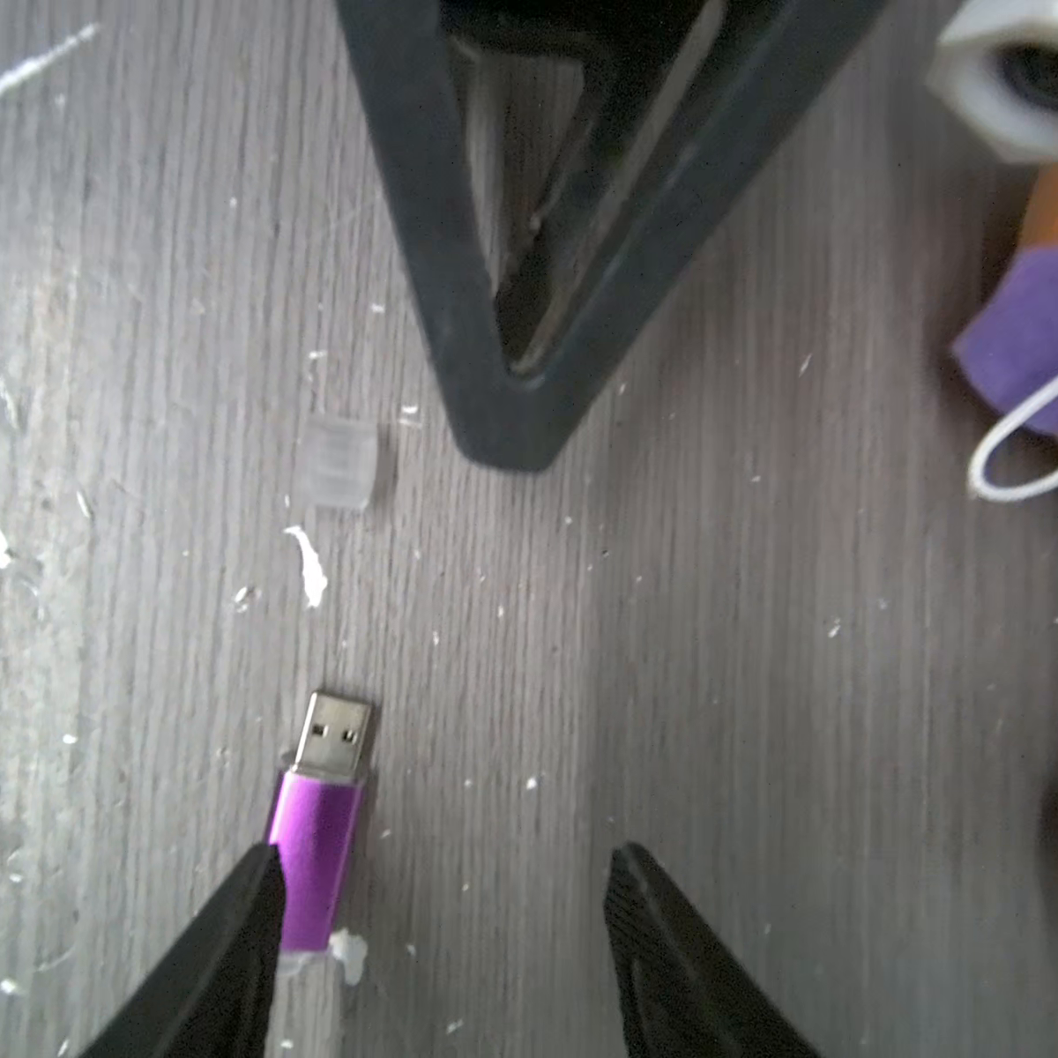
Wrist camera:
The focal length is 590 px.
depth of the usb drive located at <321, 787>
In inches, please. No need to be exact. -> About 4 inches from the camera.
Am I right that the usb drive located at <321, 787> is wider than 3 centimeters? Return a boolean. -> False
